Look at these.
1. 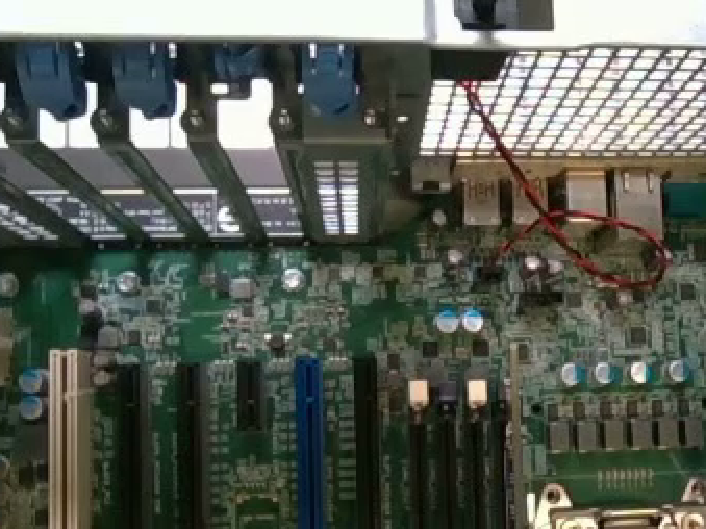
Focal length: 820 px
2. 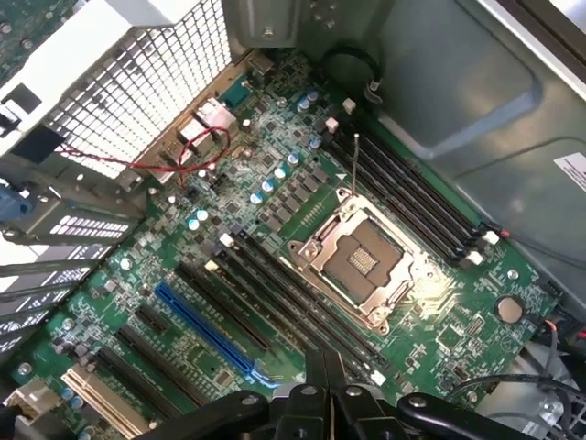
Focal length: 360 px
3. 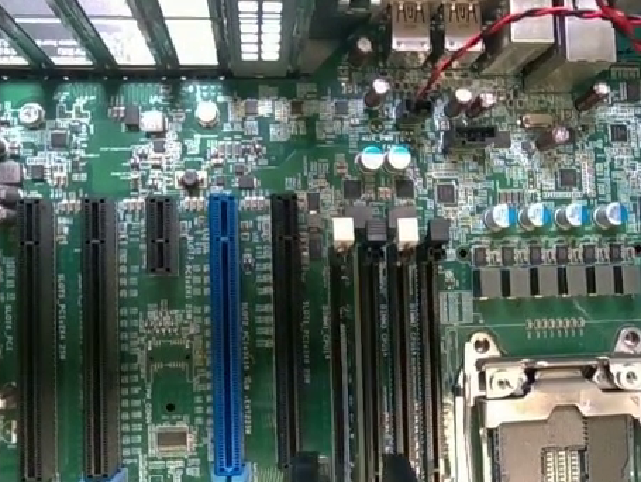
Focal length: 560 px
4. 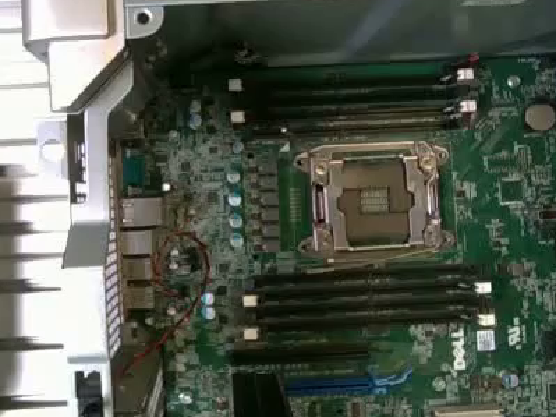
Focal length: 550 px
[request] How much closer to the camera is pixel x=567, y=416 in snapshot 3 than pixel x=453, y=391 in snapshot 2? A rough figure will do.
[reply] 0.07 metres
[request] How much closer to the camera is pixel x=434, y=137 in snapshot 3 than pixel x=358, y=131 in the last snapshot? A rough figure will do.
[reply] 0.17 metres
